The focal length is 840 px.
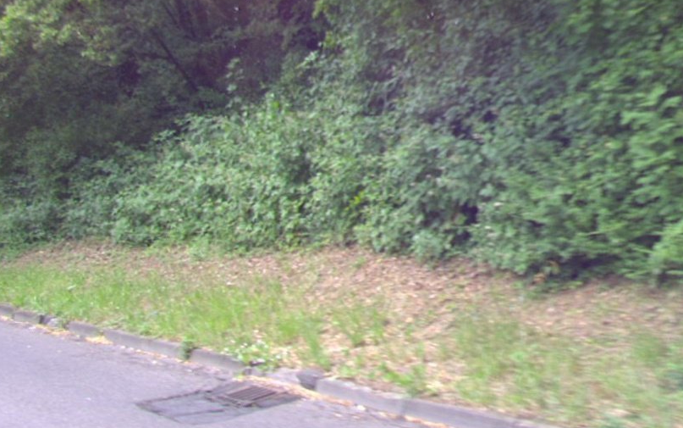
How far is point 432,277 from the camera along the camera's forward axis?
845 centimetres

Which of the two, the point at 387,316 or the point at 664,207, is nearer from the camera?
the point at 664,207

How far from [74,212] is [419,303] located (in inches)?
464

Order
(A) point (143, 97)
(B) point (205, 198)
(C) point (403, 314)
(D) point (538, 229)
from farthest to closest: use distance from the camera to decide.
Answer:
(A) point (143, 97) > (B) point (205, 198) > (C) point (403, 314) > (D) point (538, 229)

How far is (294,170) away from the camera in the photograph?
37.6 ft

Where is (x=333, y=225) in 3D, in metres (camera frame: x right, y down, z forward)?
(-0.08, 0.14, 10.87)

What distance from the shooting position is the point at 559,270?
710 centimetres

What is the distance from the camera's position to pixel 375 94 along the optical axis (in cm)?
1171

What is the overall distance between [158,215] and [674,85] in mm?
10121

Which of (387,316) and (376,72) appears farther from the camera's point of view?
(376,72)

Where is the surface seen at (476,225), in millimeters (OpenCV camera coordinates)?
(1403, 123, 8675)

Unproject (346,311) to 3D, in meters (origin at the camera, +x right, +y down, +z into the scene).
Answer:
(0.07, 0.90, 8.19)

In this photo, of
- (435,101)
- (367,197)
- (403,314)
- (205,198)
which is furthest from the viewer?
(205,198)

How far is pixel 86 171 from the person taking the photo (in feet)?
60.3

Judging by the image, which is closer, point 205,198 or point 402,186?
point 402,186

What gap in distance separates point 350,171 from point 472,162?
310cm

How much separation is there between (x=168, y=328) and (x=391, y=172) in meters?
2.89

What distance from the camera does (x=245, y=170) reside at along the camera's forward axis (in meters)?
13.3

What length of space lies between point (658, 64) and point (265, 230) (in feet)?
21.2

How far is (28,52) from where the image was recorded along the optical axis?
15.8 metres

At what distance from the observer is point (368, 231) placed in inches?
406

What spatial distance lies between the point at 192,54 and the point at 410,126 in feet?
31.7

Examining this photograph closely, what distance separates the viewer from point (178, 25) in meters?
19.4
